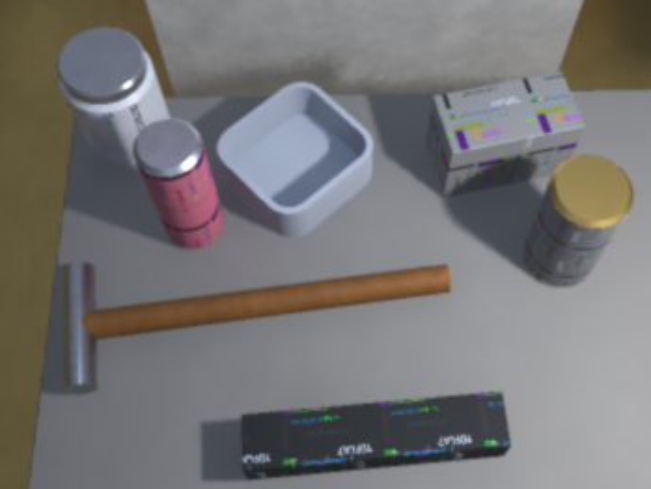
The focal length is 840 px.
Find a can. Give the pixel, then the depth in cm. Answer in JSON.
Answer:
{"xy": [577, 219], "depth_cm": 63.7}

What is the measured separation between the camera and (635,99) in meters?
0.83

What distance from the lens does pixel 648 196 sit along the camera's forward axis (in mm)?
781

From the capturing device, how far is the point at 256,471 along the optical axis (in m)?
0.65

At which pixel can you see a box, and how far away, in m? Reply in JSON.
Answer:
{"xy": [502, 133], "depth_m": 0.723}

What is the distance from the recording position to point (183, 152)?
656 mm

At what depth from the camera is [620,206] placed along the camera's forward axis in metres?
0.64

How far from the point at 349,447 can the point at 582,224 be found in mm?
248

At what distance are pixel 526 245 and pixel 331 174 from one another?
195 millimetres

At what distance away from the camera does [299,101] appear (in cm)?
80.9

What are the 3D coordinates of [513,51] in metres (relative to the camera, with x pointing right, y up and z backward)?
(0.296, 0.303, -1.318)

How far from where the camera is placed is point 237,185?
2.524 ft

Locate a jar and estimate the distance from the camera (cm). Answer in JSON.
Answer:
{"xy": [110, 90], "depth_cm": 71.3}

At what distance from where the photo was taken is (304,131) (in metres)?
0.82

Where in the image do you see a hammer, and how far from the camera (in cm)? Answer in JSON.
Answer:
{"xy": [215, 308], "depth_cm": 71.6}

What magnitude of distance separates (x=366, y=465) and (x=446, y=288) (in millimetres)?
168

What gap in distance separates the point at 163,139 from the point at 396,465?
317 millimetres

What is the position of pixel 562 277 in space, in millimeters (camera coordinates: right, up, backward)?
(206, -28, -719)
